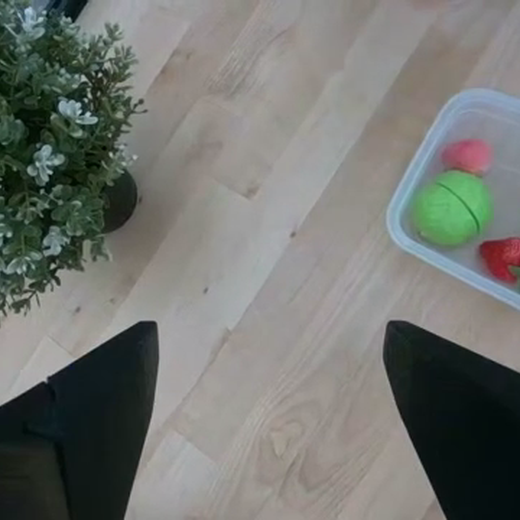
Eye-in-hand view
Where is the green ball left-right relative to the gripper fingers, and how far?
(A) right by 139 millimetres
(B) left by 139 millimetres
=> (A) right by 139 millimetres
State whether the small strawberry at (512, 259) appears left or right of the gripper.
(A) left
(B) right
=> (B) right
If the hand keeps moving straight where it points, how far until the fingertips are level with the green ball?
(A) 130 millimetres
(B) 217 millimetres
=> (B) 217 millimetres
Estimate the distance from the camera to the small strawberry at (512, 259).
(A) 471 millimetres
(B) 315 millimetres
=> (B) 315 millimetres
